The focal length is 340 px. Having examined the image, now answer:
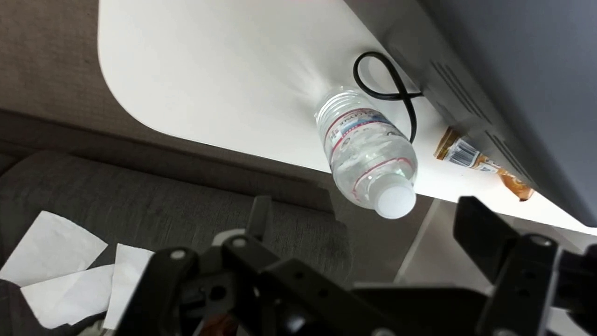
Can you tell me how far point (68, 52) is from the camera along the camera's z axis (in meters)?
1.051

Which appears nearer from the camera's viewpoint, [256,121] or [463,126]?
[463,126]

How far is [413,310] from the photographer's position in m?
0.087

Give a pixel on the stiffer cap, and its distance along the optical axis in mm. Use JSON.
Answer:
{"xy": [396, 201], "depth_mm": 219}

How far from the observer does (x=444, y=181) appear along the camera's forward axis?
0.438 metres

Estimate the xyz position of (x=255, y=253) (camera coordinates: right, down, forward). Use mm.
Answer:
(-14, 27, 109)

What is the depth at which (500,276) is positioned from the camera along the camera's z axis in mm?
91

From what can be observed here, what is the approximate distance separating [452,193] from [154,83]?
15.15 inches

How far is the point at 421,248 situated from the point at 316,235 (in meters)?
0.737

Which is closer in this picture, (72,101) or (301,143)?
(301,143)

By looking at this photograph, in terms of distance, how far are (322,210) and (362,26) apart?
31.66 inches

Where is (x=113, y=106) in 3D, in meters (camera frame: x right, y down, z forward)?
(-0.617, -0.210, 1.130)

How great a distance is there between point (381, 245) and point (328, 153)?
1303 mm

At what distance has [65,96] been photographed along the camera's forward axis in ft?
3.634

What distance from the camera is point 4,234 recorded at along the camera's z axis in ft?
2.557

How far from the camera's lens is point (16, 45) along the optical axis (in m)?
1.030

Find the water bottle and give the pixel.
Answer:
[364,144]

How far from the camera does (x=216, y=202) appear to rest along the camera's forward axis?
2.900 ft

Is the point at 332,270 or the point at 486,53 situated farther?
the point at 332,270
